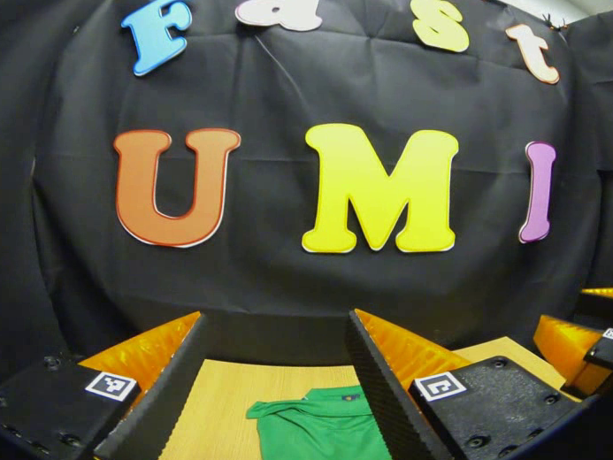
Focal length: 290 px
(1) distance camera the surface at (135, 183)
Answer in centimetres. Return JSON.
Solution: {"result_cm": 52.6}
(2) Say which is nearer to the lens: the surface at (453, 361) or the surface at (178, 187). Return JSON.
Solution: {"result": "surface at (453, 361)"}
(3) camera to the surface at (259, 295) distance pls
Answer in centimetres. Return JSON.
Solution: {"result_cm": 55.5}
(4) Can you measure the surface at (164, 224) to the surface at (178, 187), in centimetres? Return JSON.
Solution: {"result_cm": 9.1}
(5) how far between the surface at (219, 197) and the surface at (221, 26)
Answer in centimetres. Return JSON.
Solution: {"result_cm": 48.6}
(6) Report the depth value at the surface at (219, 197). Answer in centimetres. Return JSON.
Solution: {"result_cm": 53.7}
